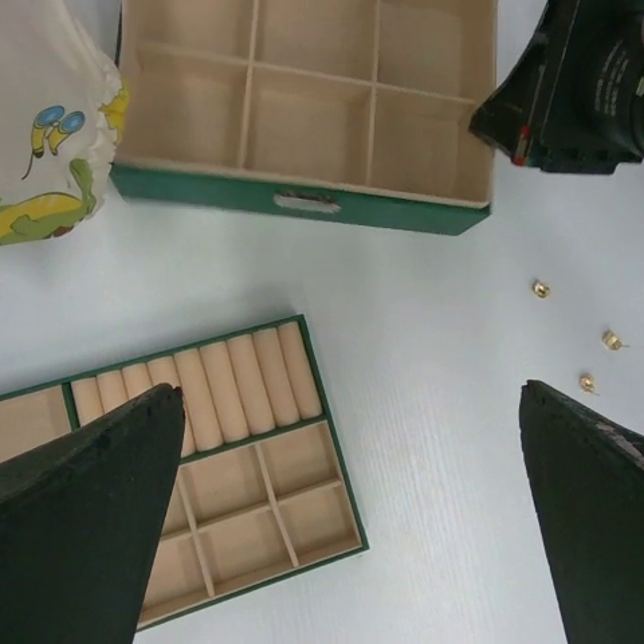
Operator: How far forward until the jaws are level with the green jewelry box @ (262, 517), in inches?
Robot: 2.3 inches
Operator: If the gripper were to line up with the green jewelry box @ (262, 517), would it shift left or right?
Robot: left
